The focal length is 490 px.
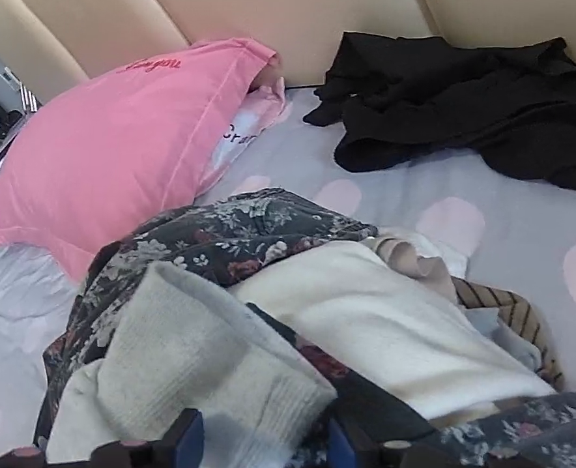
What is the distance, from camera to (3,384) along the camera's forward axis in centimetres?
69.5

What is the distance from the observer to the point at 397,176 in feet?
1.77

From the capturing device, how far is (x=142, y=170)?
2.224 ft

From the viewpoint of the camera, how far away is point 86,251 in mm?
694

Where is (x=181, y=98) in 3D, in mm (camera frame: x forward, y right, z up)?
(711, -158, 209)

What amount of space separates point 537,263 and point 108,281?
1.116ft

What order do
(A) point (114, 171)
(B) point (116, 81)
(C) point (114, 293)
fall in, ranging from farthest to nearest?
1. (B) point (116, 81)
2. (A) point (114, 171)
3. (C) point (114, 293)

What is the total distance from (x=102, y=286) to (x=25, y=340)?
0.56 meters

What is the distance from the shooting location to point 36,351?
27.80 inches

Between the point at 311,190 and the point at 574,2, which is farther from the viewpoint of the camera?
the point at 311,190

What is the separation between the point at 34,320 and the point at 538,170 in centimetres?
80.5

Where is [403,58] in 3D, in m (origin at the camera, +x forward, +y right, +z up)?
(0.546, 0.136, 0.211)

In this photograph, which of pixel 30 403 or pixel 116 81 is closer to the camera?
pixel 30 403

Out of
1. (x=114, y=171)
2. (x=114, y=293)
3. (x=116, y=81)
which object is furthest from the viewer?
(x=116, y=81)

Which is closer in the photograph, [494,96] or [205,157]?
[494,96]

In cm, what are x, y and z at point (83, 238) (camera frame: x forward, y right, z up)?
(69.5, -30.7, 0.0)

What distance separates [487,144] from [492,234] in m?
0.11

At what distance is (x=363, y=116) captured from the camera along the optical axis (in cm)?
56.9

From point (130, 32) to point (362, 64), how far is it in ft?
1.82

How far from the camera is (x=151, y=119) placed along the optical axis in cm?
70.4

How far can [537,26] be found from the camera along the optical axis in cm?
46.7

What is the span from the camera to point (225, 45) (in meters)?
0.75

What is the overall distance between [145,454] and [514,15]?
567 mm
